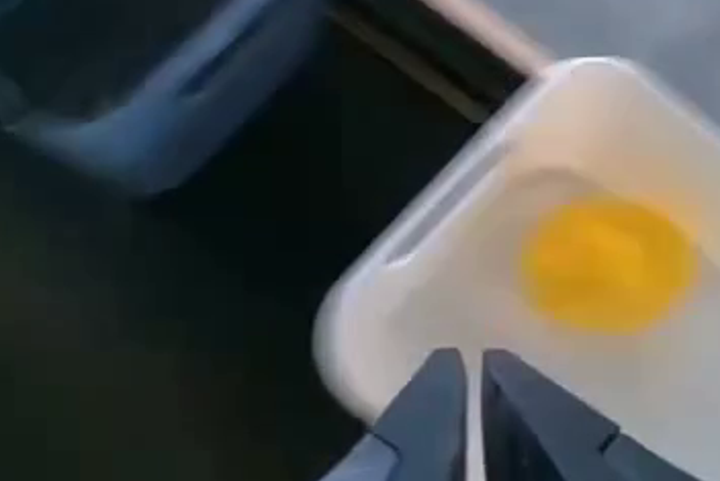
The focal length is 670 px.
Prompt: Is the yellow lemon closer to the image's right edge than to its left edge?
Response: yes

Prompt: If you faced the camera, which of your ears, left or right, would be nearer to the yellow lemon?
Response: left

